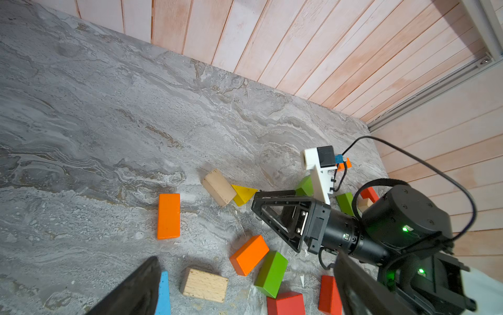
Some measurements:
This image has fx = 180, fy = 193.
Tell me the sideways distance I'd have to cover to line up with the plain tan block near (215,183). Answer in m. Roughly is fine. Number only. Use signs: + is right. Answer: -0.05
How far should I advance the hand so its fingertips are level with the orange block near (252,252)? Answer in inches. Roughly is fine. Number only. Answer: 5
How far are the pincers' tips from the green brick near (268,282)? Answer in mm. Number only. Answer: 230
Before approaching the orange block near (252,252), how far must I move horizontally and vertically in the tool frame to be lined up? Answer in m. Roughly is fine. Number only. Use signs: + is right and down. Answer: 0.01, 0.17
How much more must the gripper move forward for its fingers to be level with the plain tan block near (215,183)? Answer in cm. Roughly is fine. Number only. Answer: 19
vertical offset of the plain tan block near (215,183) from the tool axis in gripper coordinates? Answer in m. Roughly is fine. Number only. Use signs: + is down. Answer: 0.08
